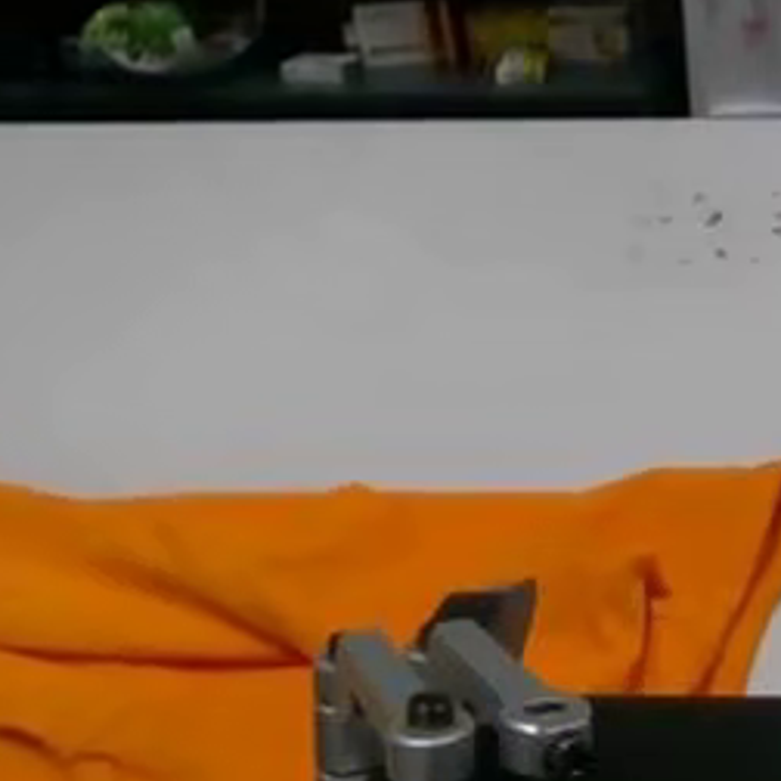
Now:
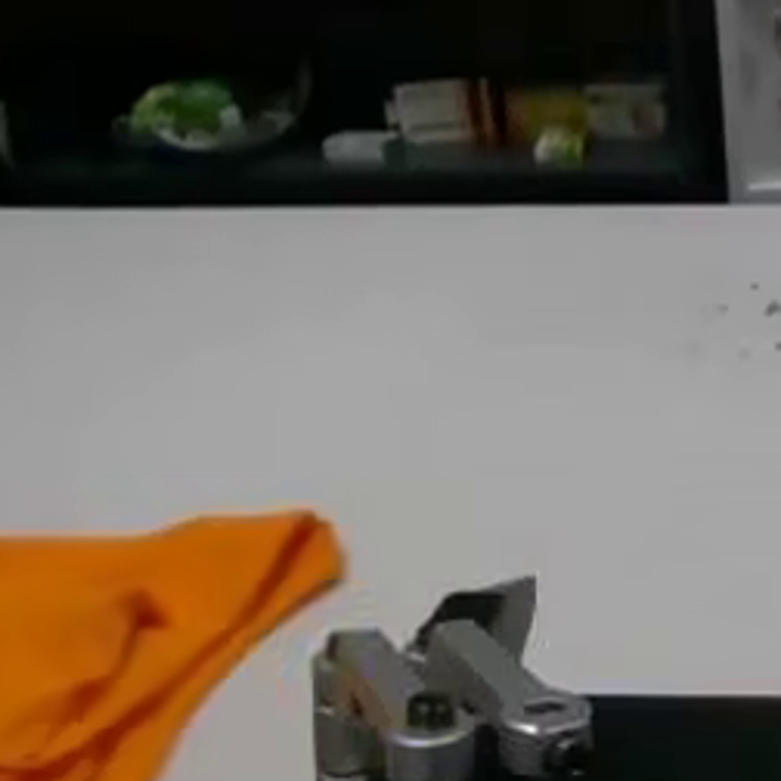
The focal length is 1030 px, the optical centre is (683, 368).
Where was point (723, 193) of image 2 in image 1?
[684, 112]
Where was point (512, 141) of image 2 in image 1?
[473, 63]
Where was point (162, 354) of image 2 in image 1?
[112, 266]
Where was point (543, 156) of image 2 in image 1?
[505, 79]
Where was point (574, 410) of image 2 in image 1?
[521, 316]
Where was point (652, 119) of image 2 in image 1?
[615, 43]
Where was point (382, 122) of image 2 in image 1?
[341, 44]
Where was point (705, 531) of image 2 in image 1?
[643, 428]
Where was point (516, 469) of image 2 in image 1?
[462, 372]
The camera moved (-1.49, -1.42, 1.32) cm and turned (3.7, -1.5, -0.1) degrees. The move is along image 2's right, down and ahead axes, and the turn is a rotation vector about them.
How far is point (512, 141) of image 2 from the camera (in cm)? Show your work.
Match in image 1: (473, 63)
Lens distortion: small
Without the rotation = (473, 63) rotated by (-3.7, 1.5, 0.1) degrees = (505, 135)
Shift in x = 505 − 512 = -7 px, too small to triangulate
Depth by eye ≈ 191.1 cm
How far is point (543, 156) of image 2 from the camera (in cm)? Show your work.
Match in image 1: (505, 79)
Lens distortion: small
Without the rotation = (505, 79) rotated by (-3.7, 1.5, 0.1) degrees = (536, 150)
Shift in x = 536 − 543 = -7 px, too small to triangulate
Depth by eye ≈ 176.1 cm
